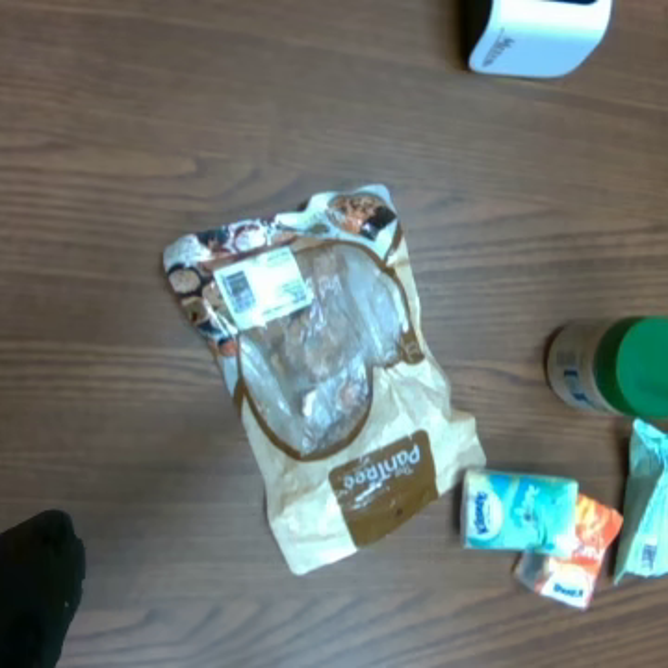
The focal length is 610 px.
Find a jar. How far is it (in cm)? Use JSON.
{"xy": [622, 364], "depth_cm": 37.5}
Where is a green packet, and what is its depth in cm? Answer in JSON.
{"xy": [665, 548], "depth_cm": 45.2}
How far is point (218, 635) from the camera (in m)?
0.384
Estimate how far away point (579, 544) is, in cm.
42.3
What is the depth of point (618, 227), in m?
0.476
